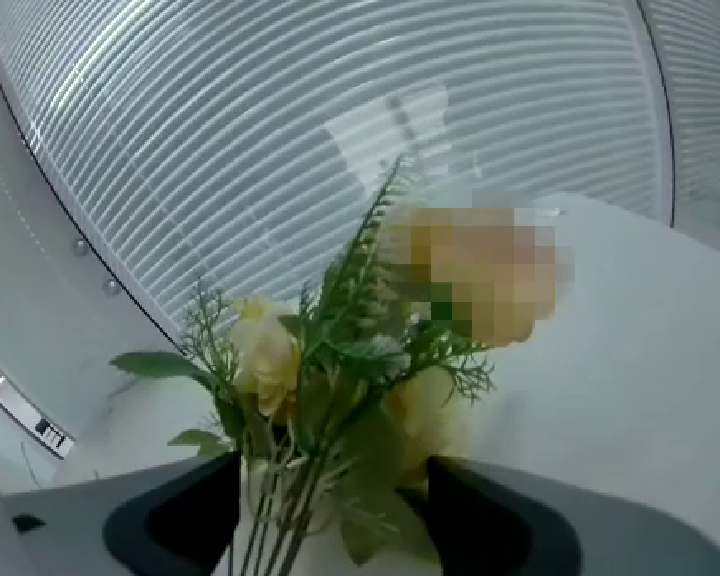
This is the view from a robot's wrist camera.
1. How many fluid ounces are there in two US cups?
There are 16 US fluid ounces in two US cups.
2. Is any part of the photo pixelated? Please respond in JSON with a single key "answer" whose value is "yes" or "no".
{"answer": "yes"}
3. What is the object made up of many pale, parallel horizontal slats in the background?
It is a window blind.
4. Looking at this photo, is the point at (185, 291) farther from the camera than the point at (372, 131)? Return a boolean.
true
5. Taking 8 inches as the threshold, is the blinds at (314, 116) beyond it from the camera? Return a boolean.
true
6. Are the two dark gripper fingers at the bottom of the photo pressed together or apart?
The two gripper fingers are apart.
